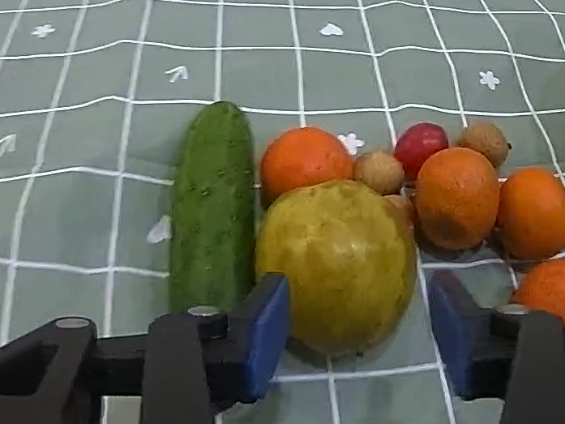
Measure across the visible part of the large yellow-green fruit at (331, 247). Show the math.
True size: about 6.6 cm
Edge pixels: (297, 189), (384, 337)
Size in pixels = sqrt((384 - 297)^2 + (337 - 189)^2) = 172 px
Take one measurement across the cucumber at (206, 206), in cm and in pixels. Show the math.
True size: about 3.6 cm
Edge pixels: (171, 206), (254, 206)
Size in pixels = 254 - 171 = 83 px
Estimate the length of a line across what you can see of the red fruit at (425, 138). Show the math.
True size: about 2.8 cm
Edge pixels: (401, 163), (439, 125)
Size in pixels = sqrt((439 - 401)^2 + (163 - 125)^2) = 54 px
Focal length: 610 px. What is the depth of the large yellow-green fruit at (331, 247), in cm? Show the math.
Distance from the camera = focal length * true size / size in pixels = 610 * 6.6 / 172 = 23.4 cm
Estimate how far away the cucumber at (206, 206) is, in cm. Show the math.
Distance from the camera = focal length * true size / size in pixels = 610 * 3.6 / 83 = 26.5 cm
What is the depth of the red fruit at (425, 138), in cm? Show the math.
Distance from the camera = focal length * true size / size in pixels = 610 * 2.8 / 54 = 31.6 cm
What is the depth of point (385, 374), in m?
0.242
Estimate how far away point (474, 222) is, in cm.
26.4
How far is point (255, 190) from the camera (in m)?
0.286
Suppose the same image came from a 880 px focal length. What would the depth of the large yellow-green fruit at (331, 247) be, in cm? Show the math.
Distance from the camera = focal length * true size / size in pixels = 880 * 6.6 / 172 = 33.8 cm
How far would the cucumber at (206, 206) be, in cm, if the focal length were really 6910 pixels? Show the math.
Distance from the camera = focal length * true size / size in pixels = 6910 * 3.6 / 83 = 299.7 cm
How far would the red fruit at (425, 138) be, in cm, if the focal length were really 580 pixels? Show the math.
Distance from the camera = focal length * true size / size in pixels = 580 * 2.8 / 54 = 30.1 cm
